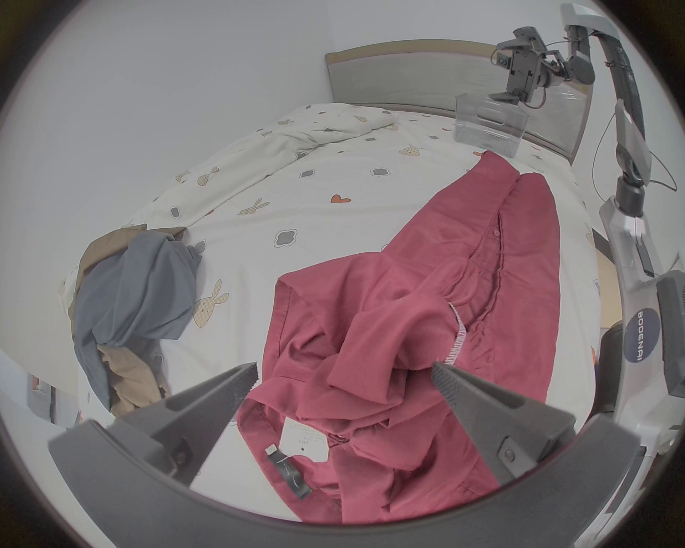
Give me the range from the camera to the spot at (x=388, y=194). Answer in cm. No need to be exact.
34 cm

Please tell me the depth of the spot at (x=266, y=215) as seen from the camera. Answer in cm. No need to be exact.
37 cm

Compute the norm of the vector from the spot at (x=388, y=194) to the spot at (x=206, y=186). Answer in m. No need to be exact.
0.53 m

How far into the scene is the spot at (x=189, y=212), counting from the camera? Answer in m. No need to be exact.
0.46 m

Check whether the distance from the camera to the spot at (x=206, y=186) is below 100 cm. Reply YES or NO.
YES

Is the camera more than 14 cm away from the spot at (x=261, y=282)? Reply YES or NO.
YES

